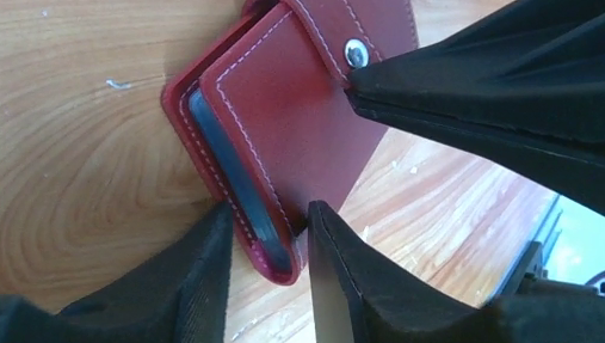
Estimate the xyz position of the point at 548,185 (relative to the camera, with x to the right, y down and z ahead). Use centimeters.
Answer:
(6.0, 0.3, 13.0)

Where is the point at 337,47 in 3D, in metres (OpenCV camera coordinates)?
(0.010, -0.037, 0.153)

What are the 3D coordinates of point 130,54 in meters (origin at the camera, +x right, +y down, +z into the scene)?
(-0.042, -0.028, 0.121)

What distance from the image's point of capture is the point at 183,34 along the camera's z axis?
13.5 cm

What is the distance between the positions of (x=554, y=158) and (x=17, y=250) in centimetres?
12.0

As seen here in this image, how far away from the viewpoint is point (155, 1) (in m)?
0.13

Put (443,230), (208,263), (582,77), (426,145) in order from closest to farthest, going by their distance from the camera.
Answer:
(208,263)
(582,77)
(426,145)
(443,230)

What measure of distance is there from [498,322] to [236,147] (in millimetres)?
98

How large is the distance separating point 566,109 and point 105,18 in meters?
0.10

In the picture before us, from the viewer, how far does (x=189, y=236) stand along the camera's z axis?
0.369 feet

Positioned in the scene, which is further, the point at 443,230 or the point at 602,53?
the point at 443,230

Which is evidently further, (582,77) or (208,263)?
(582,77)

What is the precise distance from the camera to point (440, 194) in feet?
1.03

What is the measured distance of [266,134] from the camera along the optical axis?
136mm

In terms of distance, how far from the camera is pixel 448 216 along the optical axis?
328mm

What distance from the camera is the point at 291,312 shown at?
0.614 feet

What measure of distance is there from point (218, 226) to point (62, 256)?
3.5 centimetres

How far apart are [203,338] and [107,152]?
0.170 ft

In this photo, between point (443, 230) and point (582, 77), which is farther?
point (443, 230)

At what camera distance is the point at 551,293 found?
481 millimetres

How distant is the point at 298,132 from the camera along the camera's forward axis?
0.15m

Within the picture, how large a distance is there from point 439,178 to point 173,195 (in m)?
0.21

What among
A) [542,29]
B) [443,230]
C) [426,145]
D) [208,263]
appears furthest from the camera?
[443,230]
